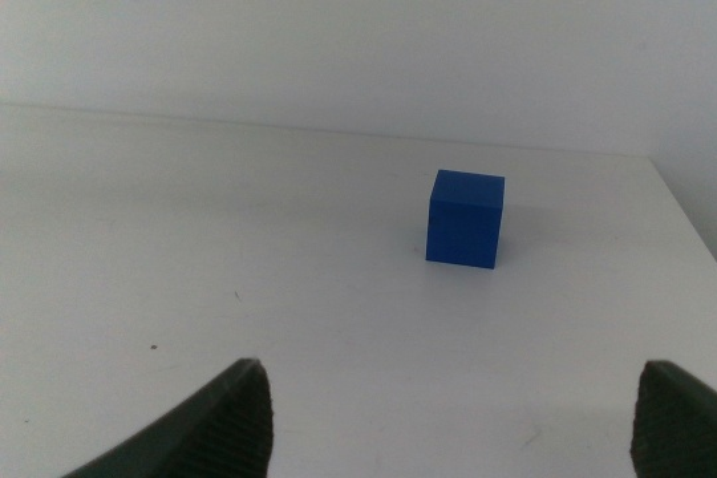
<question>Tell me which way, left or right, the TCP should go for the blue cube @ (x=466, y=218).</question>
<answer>right</answer>
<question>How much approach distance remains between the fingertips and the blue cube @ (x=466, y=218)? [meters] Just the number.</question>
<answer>0.299</answer>
